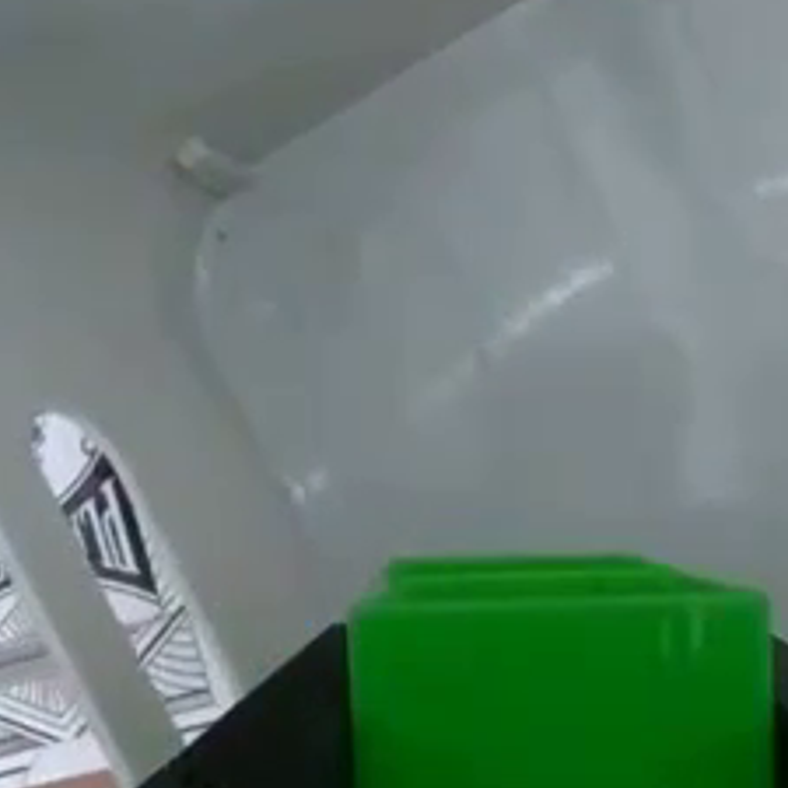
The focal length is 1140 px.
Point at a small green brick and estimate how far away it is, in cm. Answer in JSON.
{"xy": [562, 674], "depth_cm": 8.5}
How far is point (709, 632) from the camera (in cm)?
8.5
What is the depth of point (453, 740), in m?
0.09
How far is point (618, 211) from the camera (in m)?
0.18
